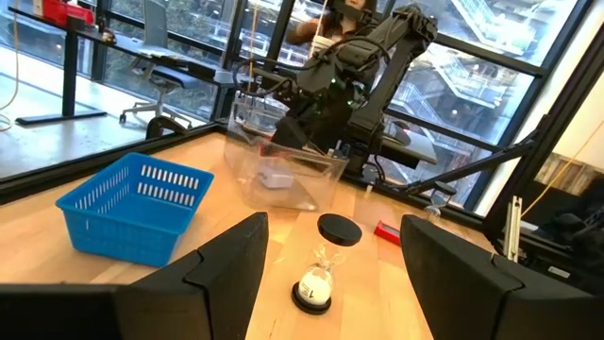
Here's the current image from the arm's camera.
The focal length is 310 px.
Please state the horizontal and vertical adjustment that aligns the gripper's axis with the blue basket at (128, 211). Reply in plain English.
You'd move 230 millimetres to the left and 117 millimetres down.
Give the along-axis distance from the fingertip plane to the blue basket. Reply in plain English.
That'd be 241 millimetres.
